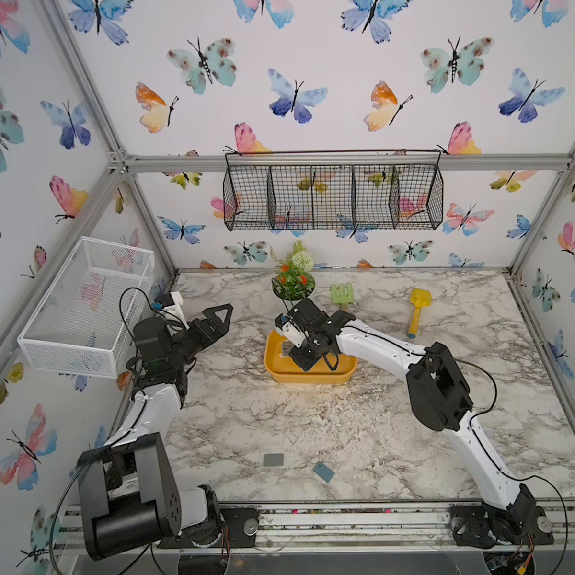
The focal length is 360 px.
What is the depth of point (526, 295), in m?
1.230
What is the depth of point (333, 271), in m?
1.237
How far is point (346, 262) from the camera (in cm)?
126.1
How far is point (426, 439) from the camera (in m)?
0.878
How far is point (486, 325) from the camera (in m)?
1.089
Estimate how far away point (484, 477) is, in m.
0.639
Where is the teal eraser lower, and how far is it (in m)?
(320, 468), 0.830 m
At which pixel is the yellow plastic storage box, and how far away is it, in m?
(282, 369), 0.996 m
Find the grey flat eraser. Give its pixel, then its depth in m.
(270, 459), 0.852 m
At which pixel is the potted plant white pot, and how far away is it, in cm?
(293, 279), 98.3 cm
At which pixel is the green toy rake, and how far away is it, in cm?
(343, 294), 117.1 cm
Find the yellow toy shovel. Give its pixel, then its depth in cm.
(420, 299), 112.5 cm
